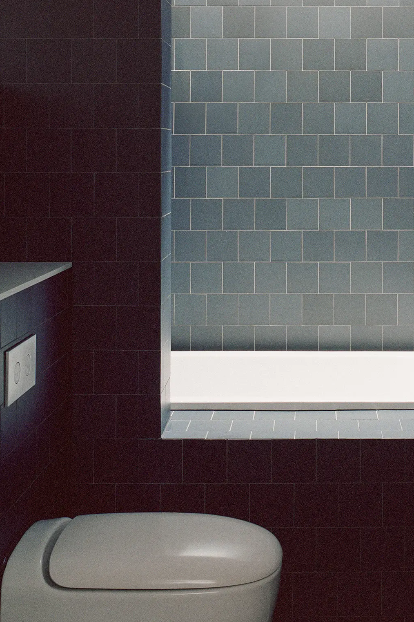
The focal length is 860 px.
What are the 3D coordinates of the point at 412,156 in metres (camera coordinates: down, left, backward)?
(-0.68, -0.90, -3.70)

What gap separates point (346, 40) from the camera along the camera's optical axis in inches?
142

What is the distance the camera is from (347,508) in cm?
279

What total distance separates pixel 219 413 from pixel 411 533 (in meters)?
0.75

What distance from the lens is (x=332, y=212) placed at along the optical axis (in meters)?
3.74

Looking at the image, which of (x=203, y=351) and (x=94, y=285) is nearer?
(x=94, y=285)

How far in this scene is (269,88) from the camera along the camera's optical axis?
145 inches

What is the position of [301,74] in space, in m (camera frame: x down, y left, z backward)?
(-1.03, -0.41, -3.66)

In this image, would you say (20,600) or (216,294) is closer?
(20,600)

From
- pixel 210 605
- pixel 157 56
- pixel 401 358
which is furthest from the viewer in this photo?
pixel 401 358

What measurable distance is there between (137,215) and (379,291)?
4.56 ft

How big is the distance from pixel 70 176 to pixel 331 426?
3.90 feet

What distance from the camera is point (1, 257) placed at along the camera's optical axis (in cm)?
290

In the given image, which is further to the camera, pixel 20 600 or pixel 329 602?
pixel 329 602

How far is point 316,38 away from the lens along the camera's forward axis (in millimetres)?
3623

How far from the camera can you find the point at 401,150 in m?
3.69

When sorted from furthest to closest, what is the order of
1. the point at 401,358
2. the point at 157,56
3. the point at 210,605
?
the point at 401,358 → the point at 157,56 → the point at 210,605

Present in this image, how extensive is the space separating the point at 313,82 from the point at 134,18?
3.81ft

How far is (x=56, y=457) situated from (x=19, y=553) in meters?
0.48

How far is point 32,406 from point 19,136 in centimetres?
92

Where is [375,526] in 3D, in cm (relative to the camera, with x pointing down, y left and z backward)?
(67, -53, -279)

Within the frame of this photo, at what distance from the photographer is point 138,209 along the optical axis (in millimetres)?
2826

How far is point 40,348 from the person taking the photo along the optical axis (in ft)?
8.31
